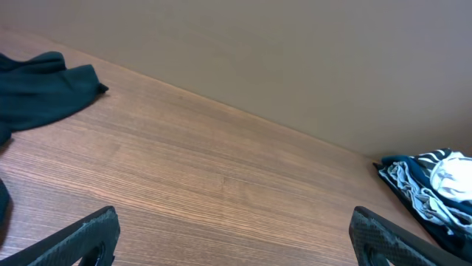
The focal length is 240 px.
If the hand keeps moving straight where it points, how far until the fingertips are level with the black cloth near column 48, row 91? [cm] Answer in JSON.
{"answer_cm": 28.5}

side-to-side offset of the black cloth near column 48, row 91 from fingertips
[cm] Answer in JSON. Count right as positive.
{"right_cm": -29.0}

